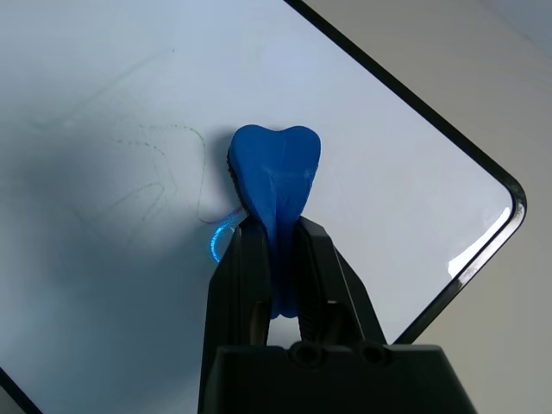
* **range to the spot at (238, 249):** 4.1 inches
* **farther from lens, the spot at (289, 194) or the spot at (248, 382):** The spot at (289, 194)
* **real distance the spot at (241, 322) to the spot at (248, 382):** 0.8 inches
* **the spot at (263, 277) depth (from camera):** 3.6 inches
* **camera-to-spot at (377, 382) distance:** 2.4 inches
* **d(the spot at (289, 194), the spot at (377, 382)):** 3.2 inches
